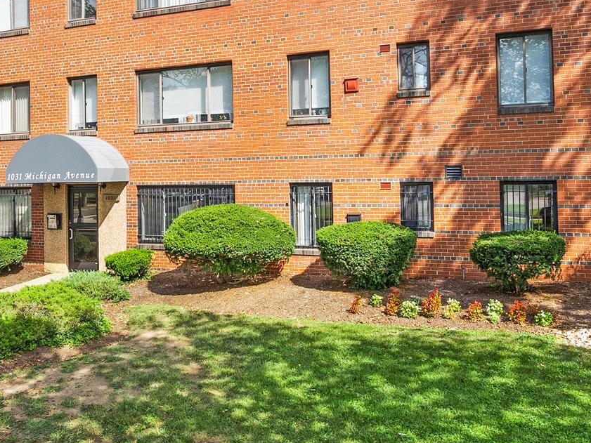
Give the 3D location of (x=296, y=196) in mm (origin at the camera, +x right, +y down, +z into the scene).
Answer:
(-94, -693, 14145)

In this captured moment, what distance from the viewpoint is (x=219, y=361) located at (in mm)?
8259

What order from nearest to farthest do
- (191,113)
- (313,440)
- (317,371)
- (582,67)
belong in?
(313,440) → (317,371) → (582,67) → (191,113)

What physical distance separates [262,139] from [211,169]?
160cm

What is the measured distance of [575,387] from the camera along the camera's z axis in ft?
23.7

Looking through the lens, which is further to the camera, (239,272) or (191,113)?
(191,113)

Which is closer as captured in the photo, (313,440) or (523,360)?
(313,440)

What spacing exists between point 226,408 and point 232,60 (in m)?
9.81

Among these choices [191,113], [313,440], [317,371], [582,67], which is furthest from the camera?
[191,113]

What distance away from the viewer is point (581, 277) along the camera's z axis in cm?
1277

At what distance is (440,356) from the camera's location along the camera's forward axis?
8.27 m

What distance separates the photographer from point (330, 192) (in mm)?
13872

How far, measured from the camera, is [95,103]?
15480 millimetres

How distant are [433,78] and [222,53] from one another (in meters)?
5.24

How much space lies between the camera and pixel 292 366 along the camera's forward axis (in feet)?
26.0

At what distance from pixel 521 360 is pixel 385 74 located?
7377 mm

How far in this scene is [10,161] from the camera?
49.0 feet

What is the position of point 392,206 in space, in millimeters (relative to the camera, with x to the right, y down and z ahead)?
(2110, -437, 13520)

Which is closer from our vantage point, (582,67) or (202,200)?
(582,67)

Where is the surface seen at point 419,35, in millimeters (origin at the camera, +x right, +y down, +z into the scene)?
(2712, -4315, 12995)

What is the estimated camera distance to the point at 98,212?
1546 centimetres

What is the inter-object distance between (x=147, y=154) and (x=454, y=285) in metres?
8.33

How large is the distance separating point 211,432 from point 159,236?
384 inches
